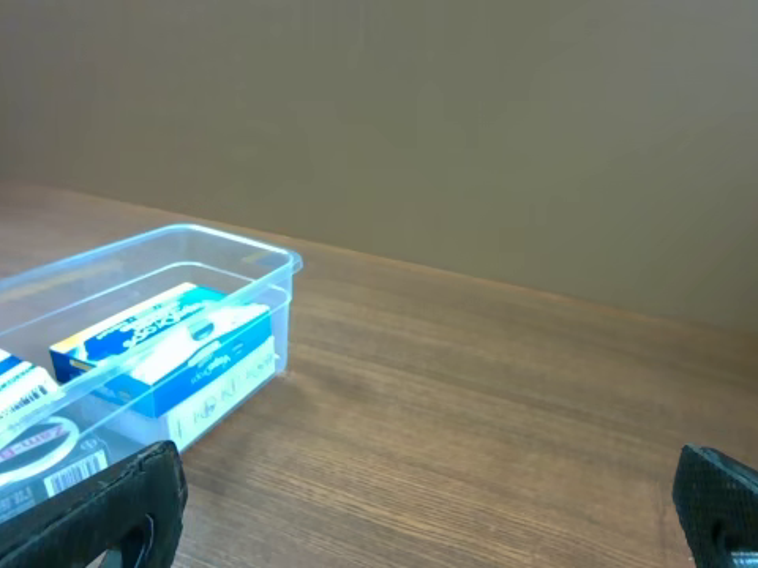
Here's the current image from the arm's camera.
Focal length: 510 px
Prompt: What's the forward offset of the container near column 32, row 308 from the fingertips along the tool axis?
Response: Approximately 8.7 inches.

Prompt: How far across, left or right, is the container near column 32, row 308 from the jaws?
Response: 10.7 inches to the left or so.

